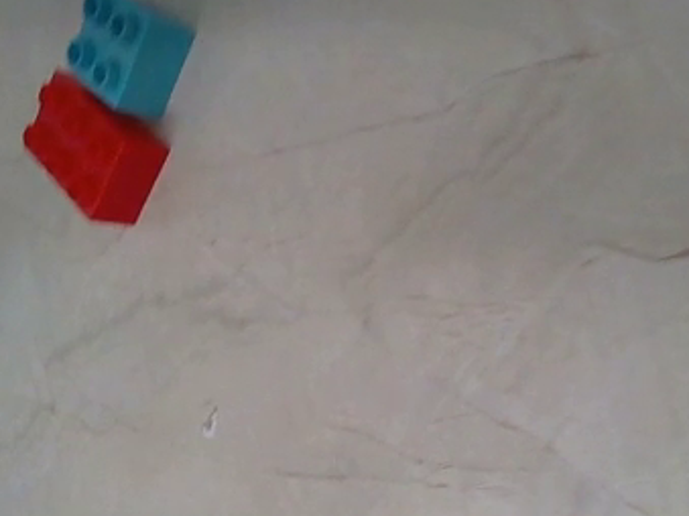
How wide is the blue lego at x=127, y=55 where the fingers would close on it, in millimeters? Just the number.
36
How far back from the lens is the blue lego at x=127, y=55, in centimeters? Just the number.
25.4
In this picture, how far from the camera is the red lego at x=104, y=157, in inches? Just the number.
10.4
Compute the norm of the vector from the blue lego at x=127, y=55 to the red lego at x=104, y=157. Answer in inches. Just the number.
1.3
